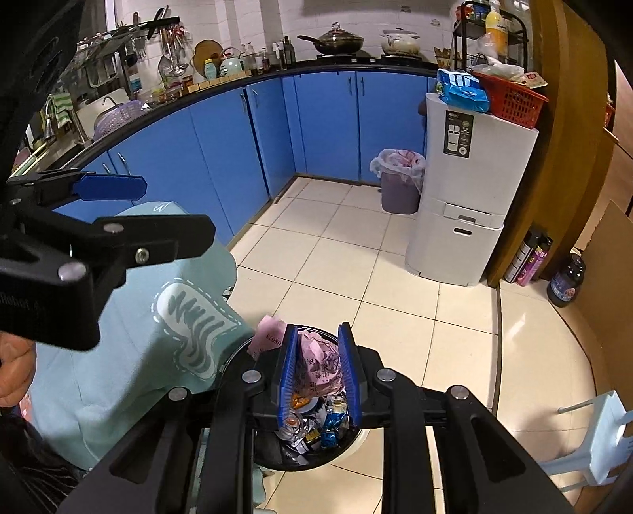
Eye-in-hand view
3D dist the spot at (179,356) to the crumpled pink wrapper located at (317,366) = 8.8 inches
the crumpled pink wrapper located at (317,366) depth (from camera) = 4.3 inches
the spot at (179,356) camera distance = 9.7 inches
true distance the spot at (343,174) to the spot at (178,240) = 60.3 inches
